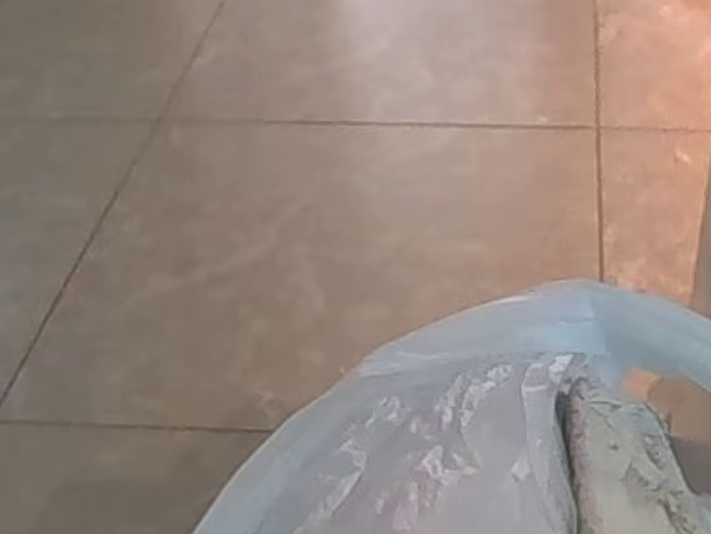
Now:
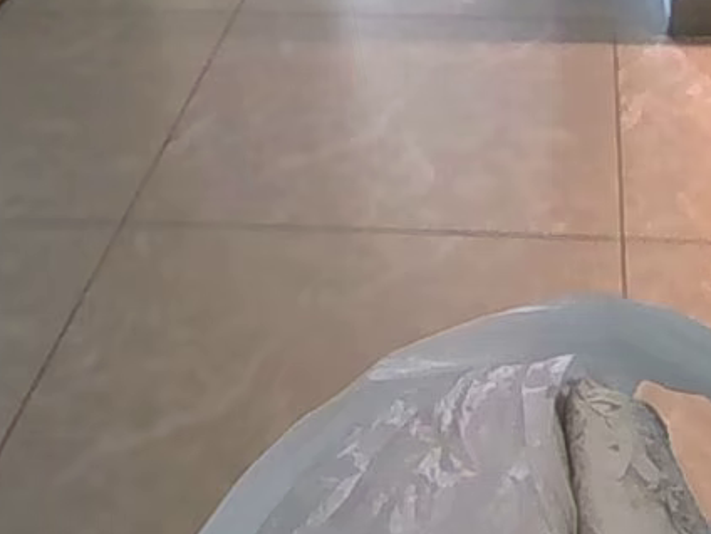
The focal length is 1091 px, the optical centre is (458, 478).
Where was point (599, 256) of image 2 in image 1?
[578, 141]
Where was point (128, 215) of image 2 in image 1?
[162, 114]
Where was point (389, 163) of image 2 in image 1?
[392, 72]
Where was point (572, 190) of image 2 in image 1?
[555, 91]
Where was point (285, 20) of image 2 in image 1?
out of view
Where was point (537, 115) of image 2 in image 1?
[524, 32]
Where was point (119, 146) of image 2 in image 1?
[151, 60]
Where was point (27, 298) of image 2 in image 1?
[77, 179]
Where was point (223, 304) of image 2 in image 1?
[249, 182]
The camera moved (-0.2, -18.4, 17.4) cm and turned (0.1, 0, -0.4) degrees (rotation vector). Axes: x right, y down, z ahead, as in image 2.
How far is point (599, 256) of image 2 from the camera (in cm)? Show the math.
Same point in image 1: (578, 141)
Lens distortion: small
With the camera's turn undone = (578, 141) rotated by (-0.1, 0, 0.4) degrees = (580, 144)
Disparity in y = 144 - 256 = -112 px
Pixels from centre = 144 - 478 = -334 px
Depth = (focal length · move down - pixels from centre · move ahead) / disparity = (1091 · (-18.4) - (-334) · 17.4) / (-112) = (-20074.4 - (-5811.6)) / (-112) = -14262.8 / (-112) = 127.3 cm
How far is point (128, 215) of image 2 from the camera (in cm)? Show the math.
Same point in image 1: (162, 114)
Lens distortion: small
With the camera's turn undone = (162, 114) rotated by (-0.1, 0, 0.4) degrees = (165, 114)
Disparity in y = 114 - 215 = -101 px
Pixels from centre = 114 - 478 = -364 px
Depth = (focal length · move down - pixels from centre · move ahead) / disparity = (1091 · (-18.4) - (-364) · 17.4) / (-101) = (-20074.4 - (-6333.6)) / (-101) = -13740.8 / (-101) = 136.0 cm
